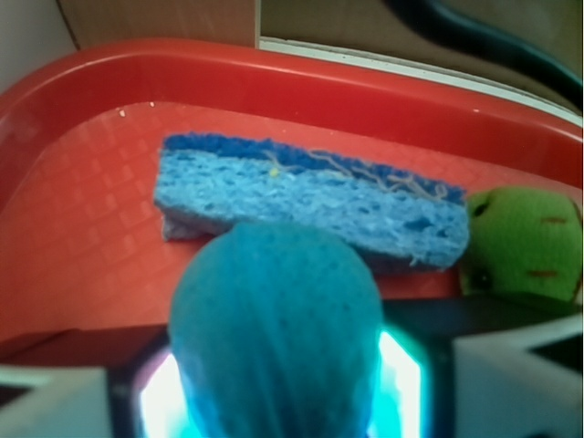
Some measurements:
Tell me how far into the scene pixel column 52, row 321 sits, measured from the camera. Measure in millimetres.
Approximately 71 mm.
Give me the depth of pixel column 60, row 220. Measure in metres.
Approximately 0.083 m.
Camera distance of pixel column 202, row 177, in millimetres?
64 mm, roughly.
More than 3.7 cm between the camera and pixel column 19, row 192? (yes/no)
yes
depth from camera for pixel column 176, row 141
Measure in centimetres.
Maybe 6.4 cm.
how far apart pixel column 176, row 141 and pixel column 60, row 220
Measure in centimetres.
It comes to 4.8 cm.
